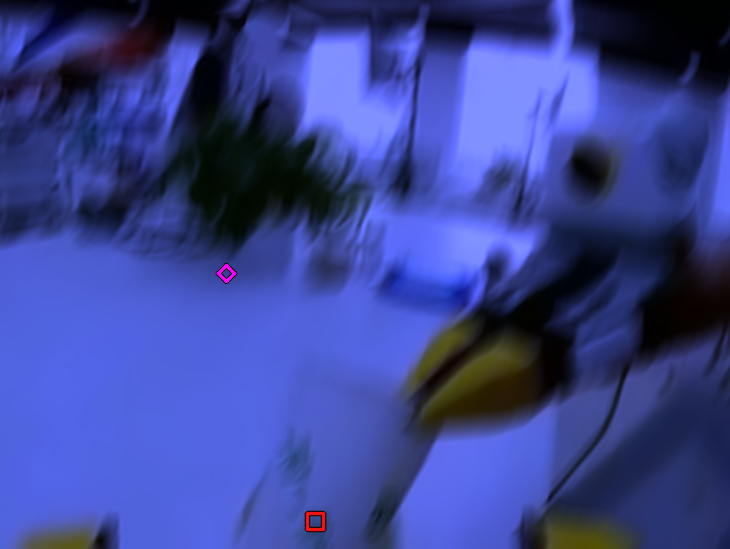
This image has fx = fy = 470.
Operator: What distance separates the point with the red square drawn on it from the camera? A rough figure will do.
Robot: 16 cm
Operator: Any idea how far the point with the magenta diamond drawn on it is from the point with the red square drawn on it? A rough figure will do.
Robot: 72 cm
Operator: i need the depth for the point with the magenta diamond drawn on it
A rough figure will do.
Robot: 83 cm
